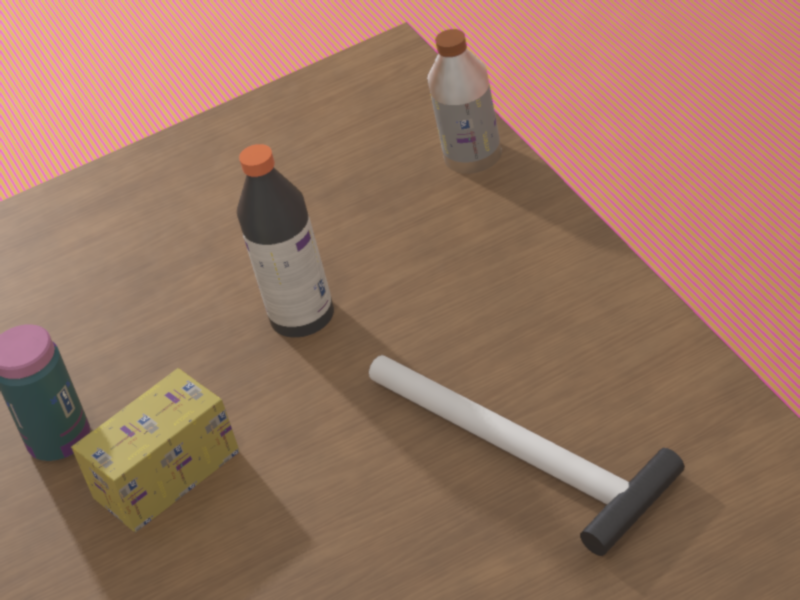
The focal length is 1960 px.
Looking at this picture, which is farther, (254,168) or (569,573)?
(254,168)

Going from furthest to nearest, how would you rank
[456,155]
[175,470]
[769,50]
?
1. [769,50]
2. [456,155]
3. [175,470]

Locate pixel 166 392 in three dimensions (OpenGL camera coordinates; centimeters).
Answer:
(-20.9, -8.3, -175.3)

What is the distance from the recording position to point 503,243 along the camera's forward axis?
1.926 m

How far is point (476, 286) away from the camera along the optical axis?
1.888m

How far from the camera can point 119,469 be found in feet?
5.555

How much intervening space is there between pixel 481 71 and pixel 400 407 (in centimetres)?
37.5

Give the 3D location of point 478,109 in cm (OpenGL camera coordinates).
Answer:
(7.9, 19.1, -196.5)

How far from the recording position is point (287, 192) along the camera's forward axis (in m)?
1.787

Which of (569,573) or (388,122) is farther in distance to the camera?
(388,122)

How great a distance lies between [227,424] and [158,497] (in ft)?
0.293

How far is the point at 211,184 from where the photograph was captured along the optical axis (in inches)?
81.81

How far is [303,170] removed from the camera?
206.8 centimetres

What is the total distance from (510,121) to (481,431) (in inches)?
57.06

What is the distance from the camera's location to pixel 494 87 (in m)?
3.185

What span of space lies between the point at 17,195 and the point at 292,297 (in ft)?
1.428

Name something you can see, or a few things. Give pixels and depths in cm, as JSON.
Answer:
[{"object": "hammer", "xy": [544, 455], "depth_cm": 168.1}, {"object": "box", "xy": [156, 449], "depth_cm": 170.4}]

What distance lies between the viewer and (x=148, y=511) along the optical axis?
1.731m
